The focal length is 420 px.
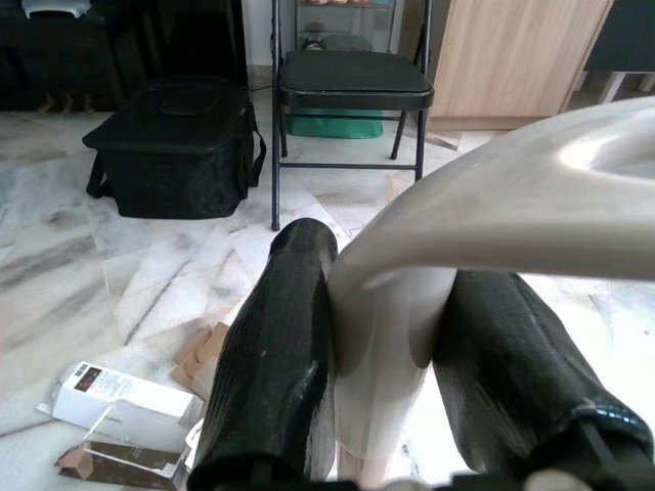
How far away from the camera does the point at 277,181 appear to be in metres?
1.105

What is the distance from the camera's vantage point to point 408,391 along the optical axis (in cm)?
9.2

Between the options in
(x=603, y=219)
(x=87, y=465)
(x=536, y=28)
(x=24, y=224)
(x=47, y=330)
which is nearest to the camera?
(x=603, y=219)

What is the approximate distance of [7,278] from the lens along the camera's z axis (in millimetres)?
969

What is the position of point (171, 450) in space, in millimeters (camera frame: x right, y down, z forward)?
(-258, 353, 677)

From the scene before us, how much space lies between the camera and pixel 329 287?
0.071m

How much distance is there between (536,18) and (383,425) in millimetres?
1651

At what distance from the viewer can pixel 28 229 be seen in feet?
3.611

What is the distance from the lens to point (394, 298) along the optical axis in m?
0.064

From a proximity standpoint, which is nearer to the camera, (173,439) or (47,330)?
(173,439)

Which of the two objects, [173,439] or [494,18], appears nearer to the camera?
[173,439]

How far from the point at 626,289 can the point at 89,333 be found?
129.1cm

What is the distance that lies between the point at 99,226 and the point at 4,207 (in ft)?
0.978

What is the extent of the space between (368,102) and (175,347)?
2.218ft

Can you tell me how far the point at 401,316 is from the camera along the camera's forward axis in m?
0.067

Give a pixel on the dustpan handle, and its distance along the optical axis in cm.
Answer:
[501, 205], 6.8 cm

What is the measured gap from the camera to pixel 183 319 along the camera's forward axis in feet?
2.993

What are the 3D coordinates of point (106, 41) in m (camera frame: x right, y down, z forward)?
(-0.608, -0.539, 1.133)
